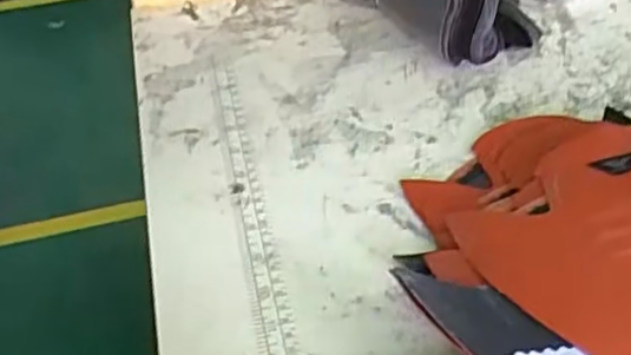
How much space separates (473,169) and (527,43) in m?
0.15

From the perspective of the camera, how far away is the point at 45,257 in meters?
1.58

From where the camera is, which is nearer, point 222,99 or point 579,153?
point 579,153

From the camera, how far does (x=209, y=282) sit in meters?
0.44

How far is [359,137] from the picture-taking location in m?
0.53

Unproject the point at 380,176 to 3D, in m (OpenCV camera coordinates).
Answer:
(0.043, -0.001, 0.499)

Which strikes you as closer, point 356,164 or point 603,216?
point 603,216

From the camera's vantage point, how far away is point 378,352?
15.87 inches

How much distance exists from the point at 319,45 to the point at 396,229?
211mm

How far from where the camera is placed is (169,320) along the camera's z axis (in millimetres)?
420

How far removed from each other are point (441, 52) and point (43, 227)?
1226mm

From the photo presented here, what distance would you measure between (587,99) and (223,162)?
26.8cm

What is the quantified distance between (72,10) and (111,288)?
96.1 centimetres

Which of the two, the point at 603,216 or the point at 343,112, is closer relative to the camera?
the point at 603,216

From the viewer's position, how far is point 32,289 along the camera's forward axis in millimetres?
1555

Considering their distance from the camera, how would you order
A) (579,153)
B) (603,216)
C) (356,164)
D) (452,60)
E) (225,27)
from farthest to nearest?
(225,27) > (452,60) > (356,164) > (579,153) > (603,216)

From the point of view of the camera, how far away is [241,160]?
0.53 m

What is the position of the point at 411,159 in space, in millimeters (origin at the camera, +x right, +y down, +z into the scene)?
(65, -12, 511)

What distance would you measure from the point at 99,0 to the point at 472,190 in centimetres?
187.7

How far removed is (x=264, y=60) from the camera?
612mm

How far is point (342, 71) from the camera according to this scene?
1.935 ft

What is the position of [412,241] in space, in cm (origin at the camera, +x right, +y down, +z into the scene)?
(6.0, 3.9, 45.7)

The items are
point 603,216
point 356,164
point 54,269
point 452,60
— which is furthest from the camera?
point 54,269
